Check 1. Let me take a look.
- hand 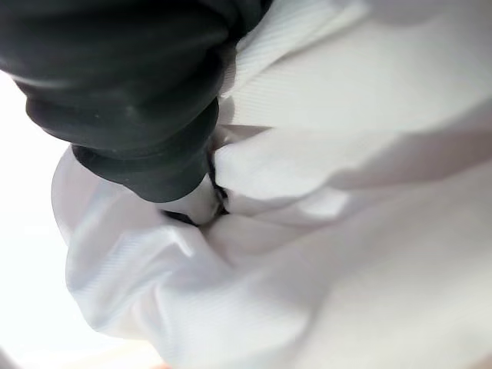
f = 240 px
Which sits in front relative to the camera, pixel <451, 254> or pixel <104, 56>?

pixel <104, 56>

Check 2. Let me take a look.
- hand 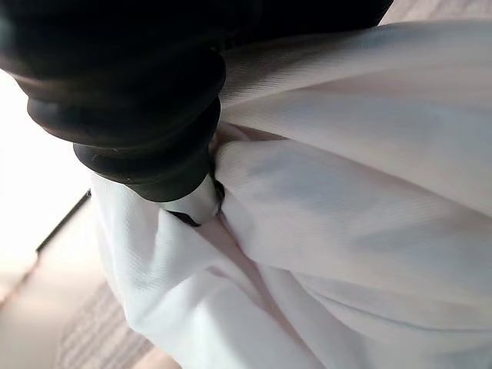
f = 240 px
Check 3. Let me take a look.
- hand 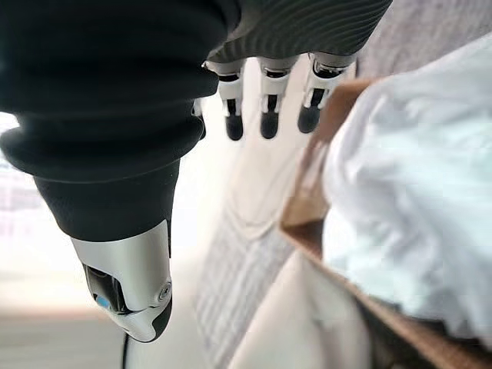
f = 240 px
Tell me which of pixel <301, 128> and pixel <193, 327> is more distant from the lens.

pixel <193, 327>

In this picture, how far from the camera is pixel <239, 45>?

9.4 cm

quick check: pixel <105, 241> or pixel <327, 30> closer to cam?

pixel <105, 241>

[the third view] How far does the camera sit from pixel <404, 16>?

60.3 cm

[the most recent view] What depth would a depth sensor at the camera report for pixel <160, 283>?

8.1 cm

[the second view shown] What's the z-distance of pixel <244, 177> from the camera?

8.0 cm

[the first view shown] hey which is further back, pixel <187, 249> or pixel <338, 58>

pixel <187, 249>

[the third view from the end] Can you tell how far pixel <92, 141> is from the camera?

5.2 cm

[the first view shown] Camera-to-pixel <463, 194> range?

6.8 cm

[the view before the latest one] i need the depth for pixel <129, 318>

9.3 cm

